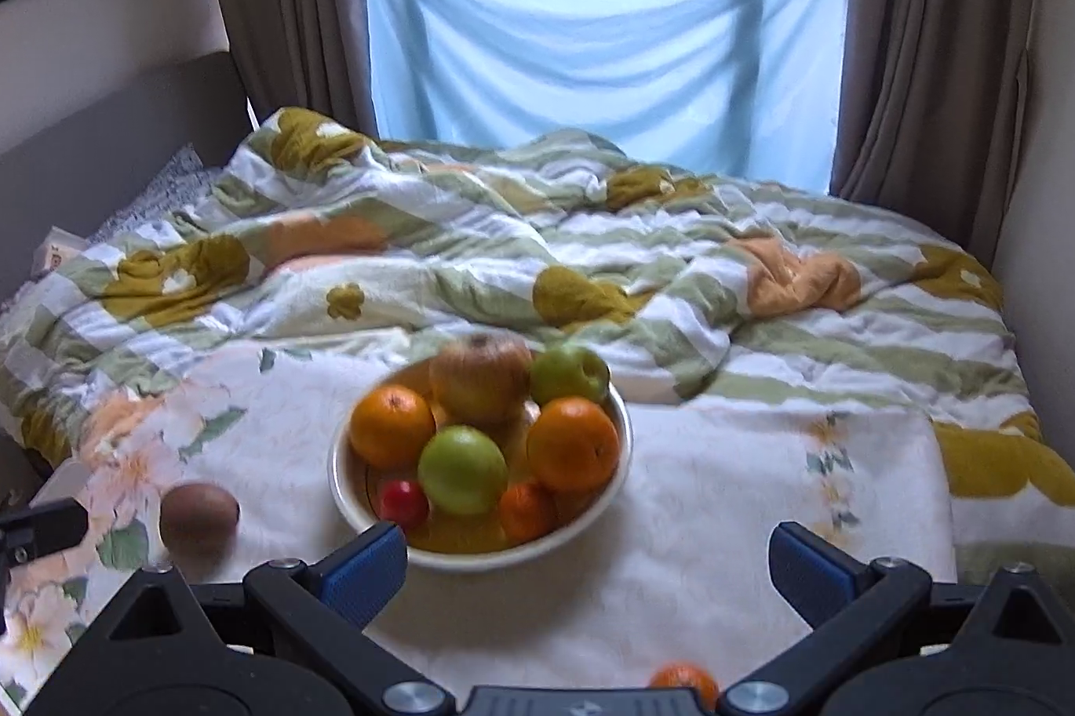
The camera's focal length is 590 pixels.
Q1. Tracing a straight line with your finger from the small orange at (x=389, y=429) toward the green apple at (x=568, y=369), do you move left or right?
A1. right

Q2. Hauling the green apple over to the small orange at (x=389, y=429), which side of the green apple is the leading side, left or right?
A2. left

